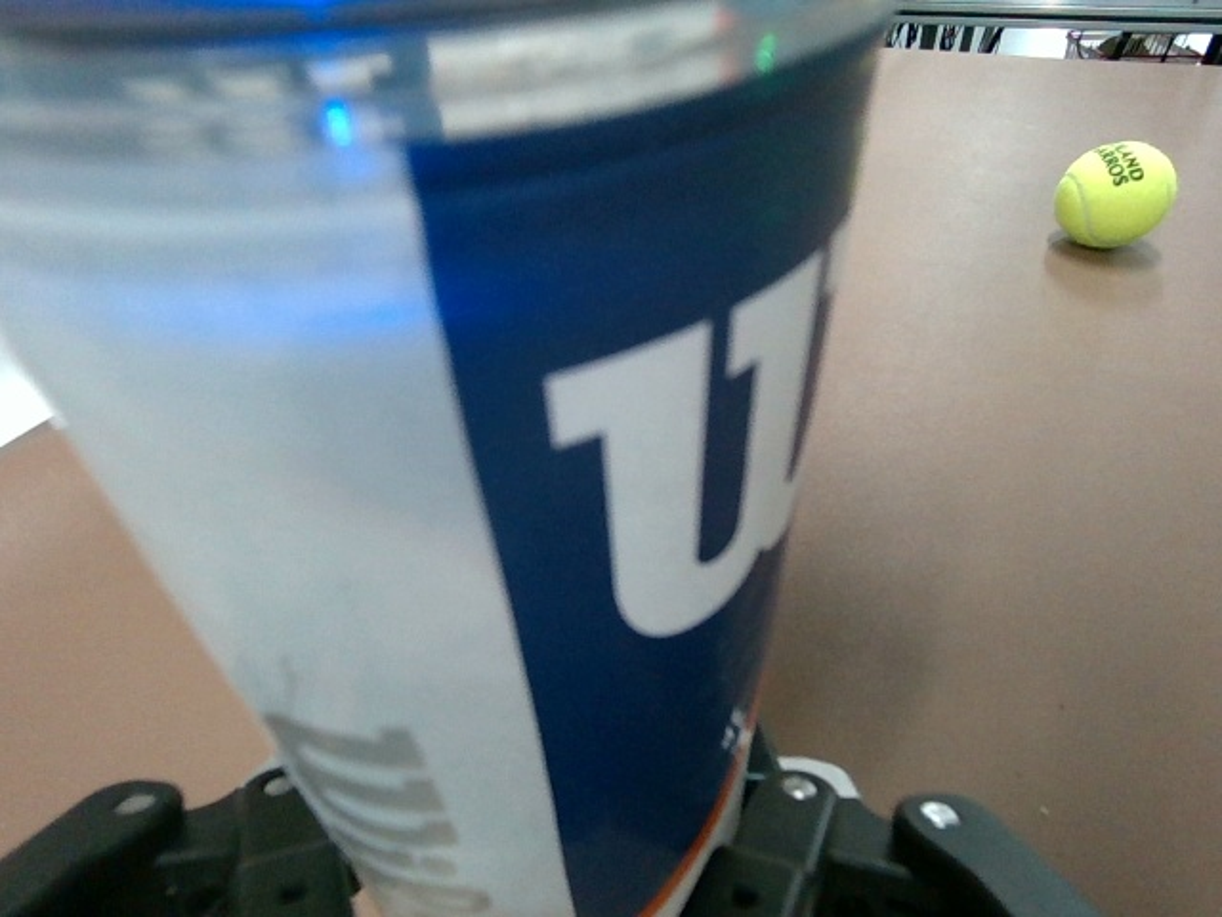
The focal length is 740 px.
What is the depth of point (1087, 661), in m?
0.255
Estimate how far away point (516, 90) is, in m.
0.072
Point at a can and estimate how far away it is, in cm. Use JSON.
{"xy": [573, 478], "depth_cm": 7.5}
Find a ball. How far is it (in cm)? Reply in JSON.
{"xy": [1114, 193], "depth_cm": 46.2}
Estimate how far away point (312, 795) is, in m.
0.097
